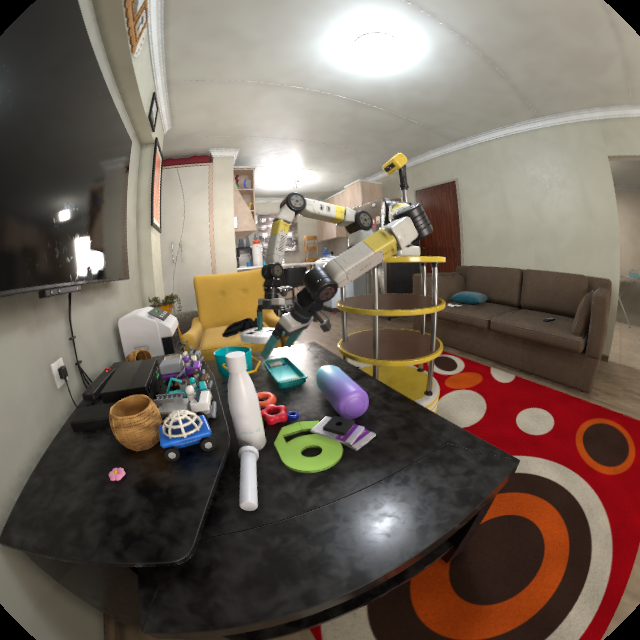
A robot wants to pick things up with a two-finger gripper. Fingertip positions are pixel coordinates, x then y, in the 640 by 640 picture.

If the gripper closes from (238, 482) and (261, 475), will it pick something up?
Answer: Yes

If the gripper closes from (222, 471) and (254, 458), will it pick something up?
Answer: No

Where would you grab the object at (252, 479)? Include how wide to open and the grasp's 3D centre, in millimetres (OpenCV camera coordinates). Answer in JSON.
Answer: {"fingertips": [[238, 482], [262, 480]], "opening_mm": 54, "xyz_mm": [-146, 340, 455]}

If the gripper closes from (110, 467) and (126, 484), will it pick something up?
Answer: Yes

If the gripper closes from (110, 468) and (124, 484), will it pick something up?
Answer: Yes

